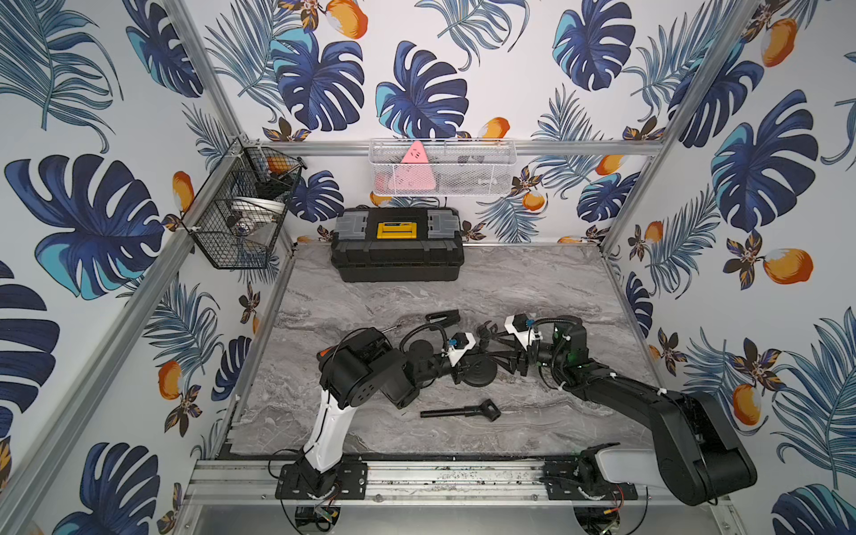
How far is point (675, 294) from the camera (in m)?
0.915
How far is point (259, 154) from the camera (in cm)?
94.3
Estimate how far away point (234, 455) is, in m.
0.805
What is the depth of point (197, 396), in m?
0.785
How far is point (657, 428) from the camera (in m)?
0.460
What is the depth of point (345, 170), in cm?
102.1
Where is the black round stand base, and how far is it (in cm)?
(478, 372), 91.8 cm
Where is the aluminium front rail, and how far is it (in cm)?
(208, 482), 77.3 cm
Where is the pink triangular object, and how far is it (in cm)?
(413, 170), 93.8 cm
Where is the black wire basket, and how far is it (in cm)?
(235, 222), 85.3 cm
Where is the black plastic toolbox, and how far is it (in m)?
(370, 244), 0.993 m
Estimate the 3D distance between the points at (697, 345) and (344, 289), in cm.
100.7
